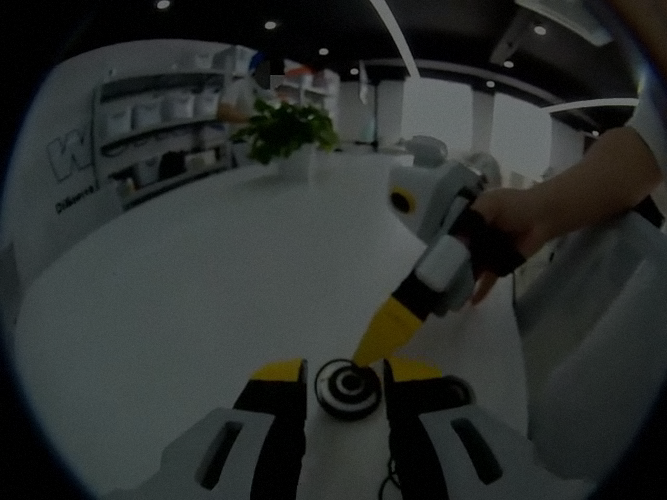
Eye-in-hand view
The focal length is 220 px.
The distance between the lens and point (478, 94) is 3.10 metres.
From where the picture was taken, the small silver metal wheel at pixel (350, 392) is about 0.12 metres away.
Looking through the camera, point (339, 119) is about 4.41 metres away.
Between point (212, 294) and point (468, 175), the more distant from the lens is point (212, 294).
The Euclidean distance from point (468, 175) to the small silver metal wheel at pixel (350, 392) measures 0.18 metres.
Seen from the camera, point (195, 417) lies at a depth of 0.11 metres.
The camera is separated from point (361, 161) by 1.21 metres.
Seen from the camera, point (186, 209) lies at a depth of 0.51 metres.
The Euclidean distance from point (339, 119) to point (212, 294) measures 5.27 metres.
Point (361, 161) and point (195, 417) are 1.31 metres apart.
